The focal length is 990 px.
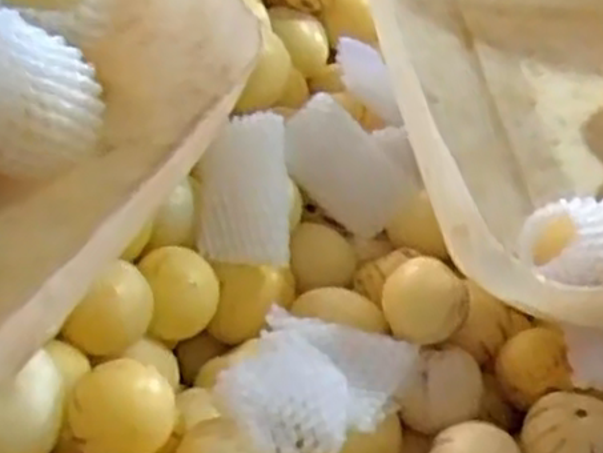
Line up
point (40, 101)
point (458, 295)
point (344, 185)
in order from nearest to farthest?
point (40, 101) < point (458, 295) < point (344, 185)

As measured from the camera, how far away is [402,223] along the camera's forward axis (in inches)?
23.39

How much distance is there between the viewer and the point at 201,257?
534mm

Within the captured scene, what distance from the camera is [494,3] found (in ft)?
2.193

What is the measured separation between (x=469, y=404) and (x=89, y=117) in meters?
0.245

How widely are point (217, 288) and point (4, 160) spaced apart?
0.458 ft

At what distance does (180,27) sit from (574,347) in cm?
26.2

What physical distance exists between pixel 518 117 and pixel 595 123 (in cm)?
5.5

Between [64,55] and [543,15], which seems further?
[543,15]

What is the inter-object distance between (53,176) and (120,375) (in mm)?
96

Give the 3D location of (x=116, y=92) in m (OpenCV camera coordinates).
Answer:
(-0.091, -0.066, 0.488)

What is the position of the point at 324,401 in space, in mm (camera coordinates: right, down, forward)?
(11, 82, 471)

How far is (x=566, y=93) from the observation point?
64.0 centimetres

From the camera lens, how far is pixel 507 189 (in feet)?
1.913

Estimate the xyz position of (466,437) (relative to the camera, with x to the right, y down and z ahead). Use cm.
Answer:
(8.3, 10.6, 50.4)

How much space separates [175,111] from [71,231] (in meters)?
0.080

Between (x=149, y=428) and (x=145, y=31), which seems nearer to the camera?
(x=149, y=428)

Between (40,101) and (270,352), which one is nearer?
(40,101)

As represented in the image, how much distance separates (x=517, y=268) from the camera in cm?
47.9

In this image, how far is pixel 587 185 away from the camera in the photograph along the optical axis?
0.602m

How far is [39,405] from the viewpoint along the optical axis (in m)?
0.412

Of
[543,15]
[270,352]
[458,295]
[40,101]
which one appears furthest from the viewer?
[543,15]

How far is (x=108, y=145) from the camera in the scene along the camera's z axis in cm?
47.2
